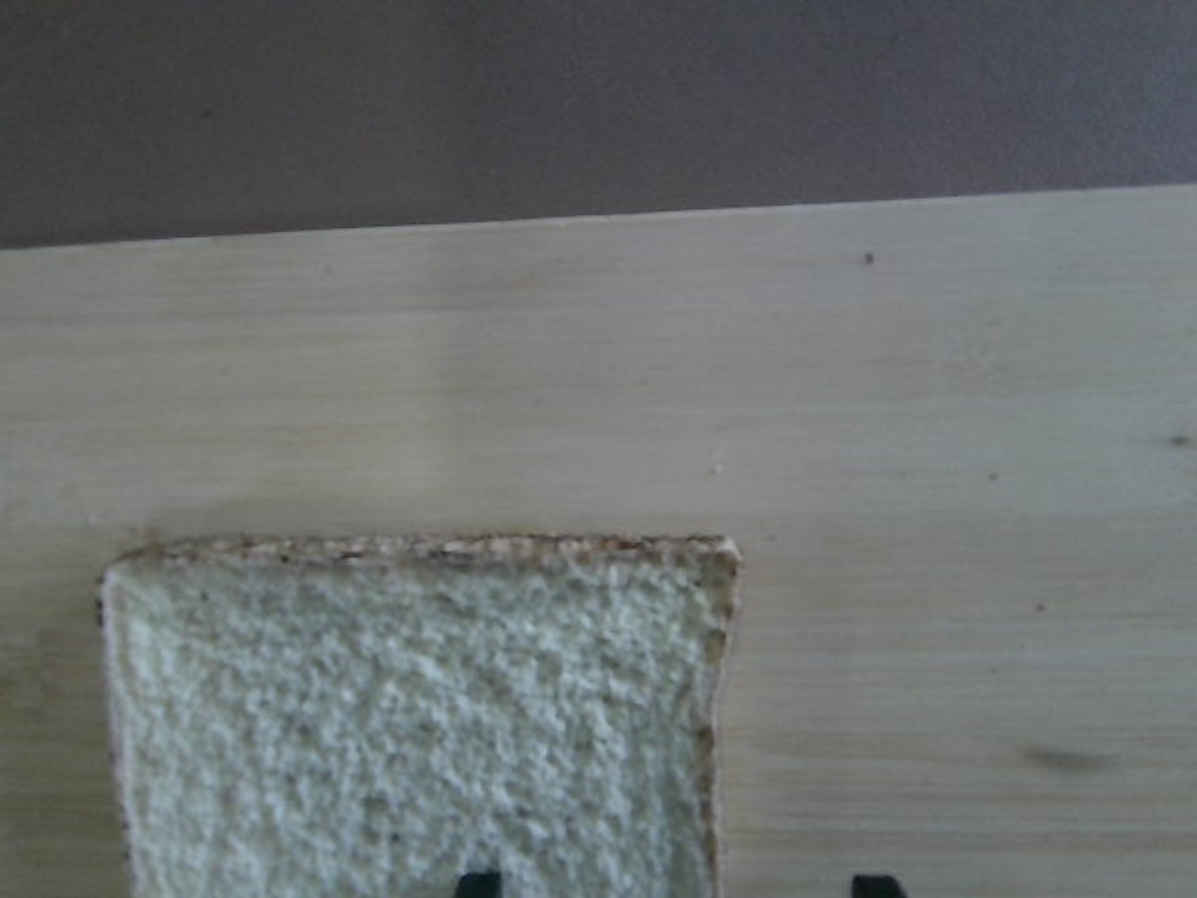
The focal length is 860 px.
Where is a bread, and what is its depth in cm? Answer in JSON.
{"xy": [371, 715], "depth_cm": 15.2}
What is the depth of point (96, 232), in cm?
17.8
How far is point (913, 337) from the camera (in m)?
0.15
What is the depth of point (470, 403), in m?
0.16
